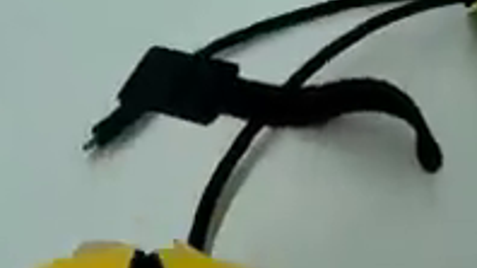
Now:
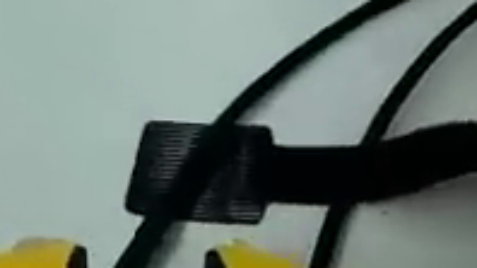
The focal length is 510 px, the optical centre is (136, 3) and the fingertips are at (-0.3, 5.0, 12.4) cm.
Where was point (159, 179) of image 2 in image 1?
[147, 82]
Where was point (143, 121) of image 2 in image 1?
[150, 46]
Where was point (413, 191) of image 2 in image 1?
[322, 124]
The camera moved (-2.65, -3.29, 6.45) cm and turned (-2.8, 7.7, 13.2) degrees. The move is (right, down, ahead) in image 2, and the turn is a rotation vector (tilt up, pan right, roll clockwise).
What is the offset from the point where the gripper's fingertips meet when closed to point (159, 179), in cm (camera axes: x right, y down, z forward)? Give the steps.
Same point in image 1: (147, 82)
Lens distortion: small
Corrected for the turn = (147, 82) rotated by (2.8, -7.7, -13.2) degrees = (94, 60)
Disparity in y = 60 - 179 = -119 px
Pixels from centre = 60 - 3 = 57 px
Depth = (focal length * move down - pixels from centre * move ahead) / disparity = (510 * (-3.29) - 57 * 6.45) / (-119) = (-1677.9 - 367.65) / (-119) = -2045.55 / (-119) = 17.2 cm
Right of the camera ≈ 0.8 cm
Down from the camera ≈ 6.2 cm
Offset = (right, down, depth) - fingertips = (0.8, 6.2, 17.2) - (-0.3, 5.0, 12.4) = (1.1, 1.2, 4.8) cm
Between the fingers? no
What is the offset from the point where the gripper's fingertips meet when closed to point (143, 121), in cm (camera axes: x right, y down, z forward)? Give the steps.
Same point in image 1: (150, 46)
Lens distortion: small
Corrected for the turn = (150, 46) rotated by (2.8, -7.7, -13.2) degrees = (89, 25)
Disparity in y = 25 - 121 = -96 px
Pixels from centre = 25 - 3 = 22 px
Depth = (focal length * move down - pixels from centre * move ahead) / disparity = (510 * (-3.29) - 22 * 6.45) / (-96) = (-1677.9 - 141.9) / (-96) = -1819.8 / (-96) = 19.0 cm
Right of the camera = (x - centre x) * depth / focal length = (143 - 136) * 19.0 / 510 = 0.3 cm
Down from the camera = (y - centre y) * depth / focal length = (121 - 3) * 19.0 / 510 = 4.4 cm
Offset = (right, down, depth) - fingertips = (0.3, 4.4, 19.0) - (-0.3, 5.0, 12.4) = (0.6, -0.6, 6.6) cm
Between the fingers? no
